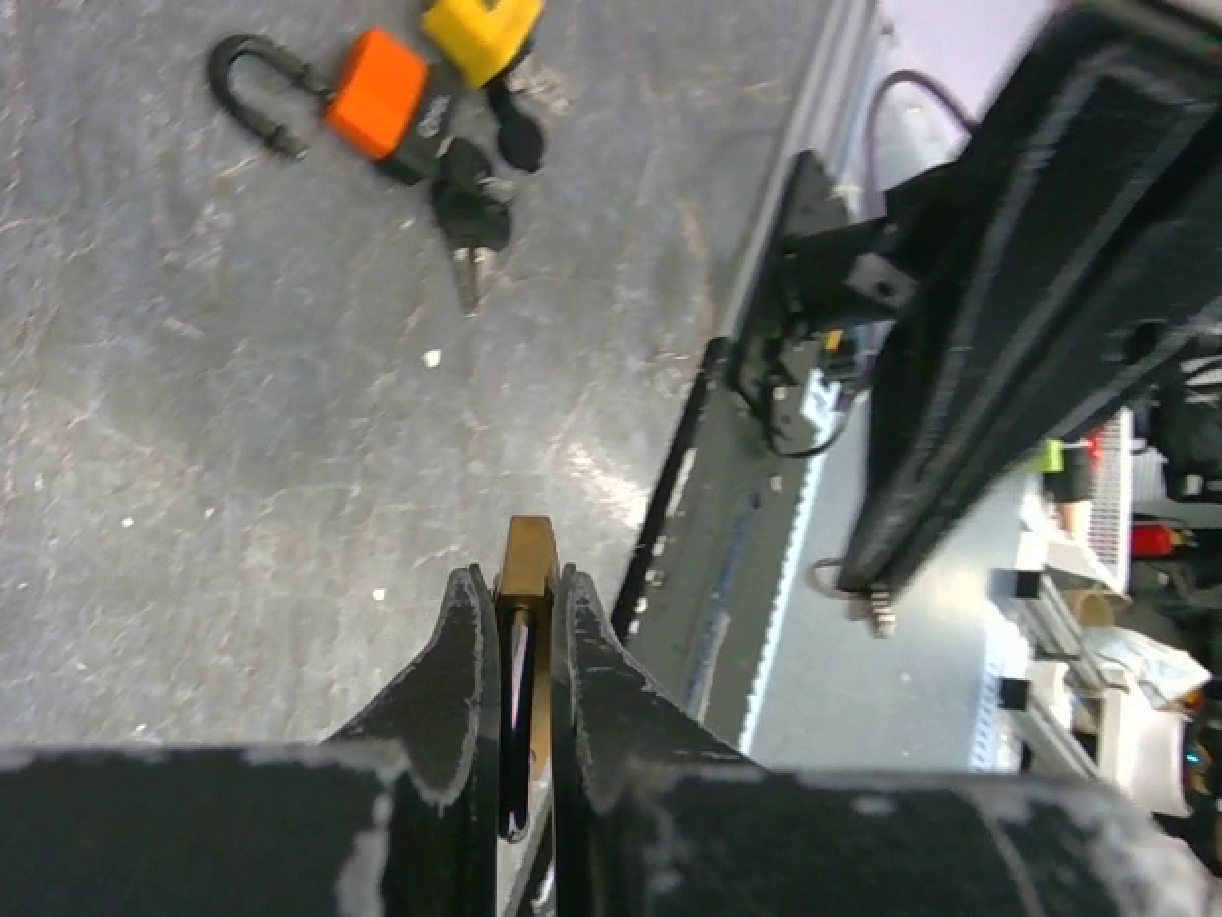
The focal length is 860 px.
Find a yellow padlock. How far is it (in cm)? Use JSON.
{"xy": [489, 40], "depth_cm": 34.6}
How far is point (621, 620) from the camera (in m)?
0.428
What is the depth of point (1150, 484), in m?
3.549
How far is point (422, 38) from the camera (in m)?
0.357
